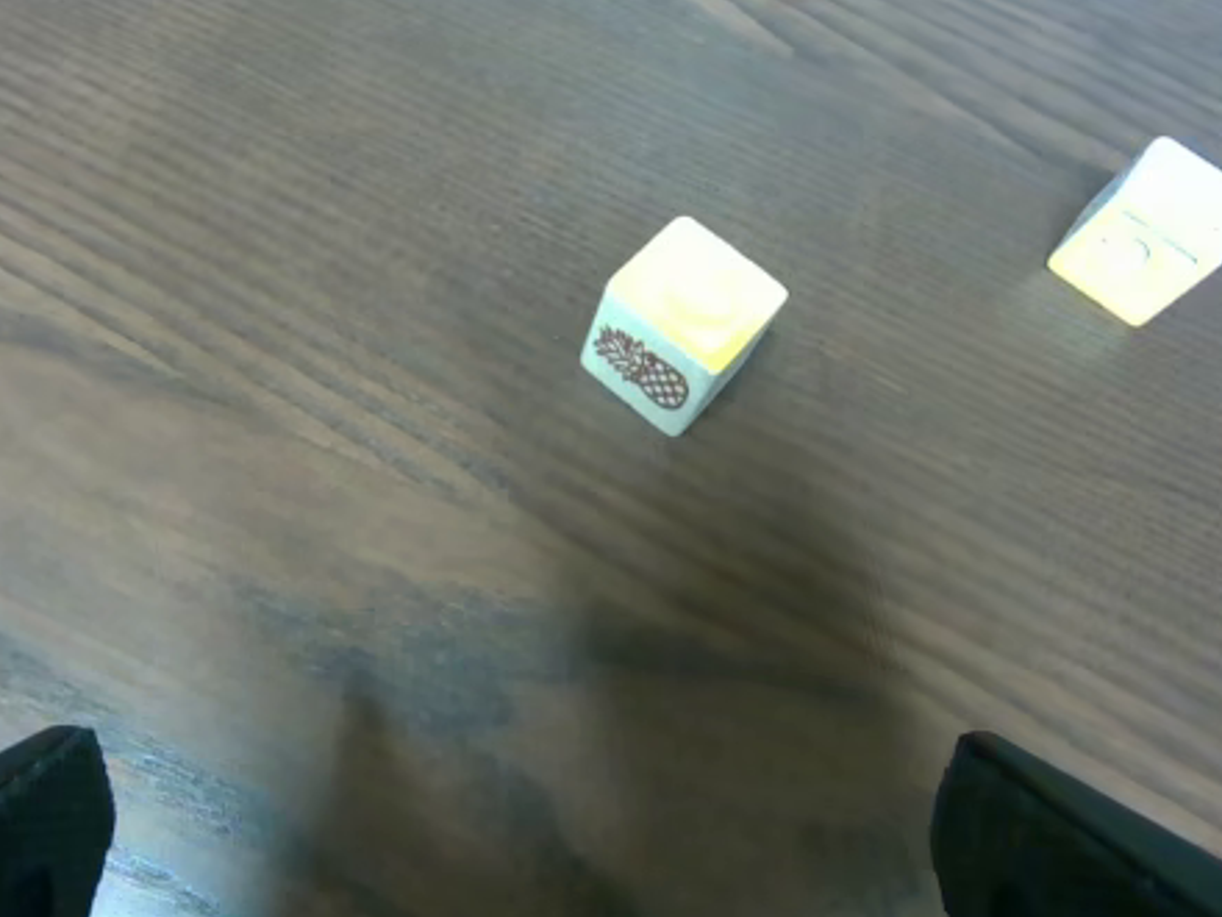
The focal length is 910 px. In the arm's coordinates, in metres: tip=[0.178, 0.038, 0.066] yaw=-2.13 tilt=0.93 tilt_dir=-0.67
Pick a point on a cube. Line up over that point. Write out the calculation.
Cube: pixel (690, 304)
Spot straight below the gripper: (448, 834)
Offset right in the image: about 0.043 m
Offset up in the image: about 0.099 m
Image right, in the arm's axes = (cos(yaw), sin(yaw)) = (cos(-2.13), sin(-2.13)) = (-0.531, -0.848)
Image up, in the arm's axes = (-sin(yaw), cos(yaw)) = (0.848, -0.531)
Move = offset right * image right + offset up * image up = 0.043 * (-0.531, -0.848) + 0.099 * (0.848, -0.531) = (0.061, -0.089) m
Target = tip + move = (0.178, 0.038) + (0.061, -0.089) = (0.239, -0.051) m
Length of the move = sqrt(0.061^2 + (-0.089)^2) = 0.108 m
Lined up before the move (within 0.02 m)? 0.108 >= 0.02, so no
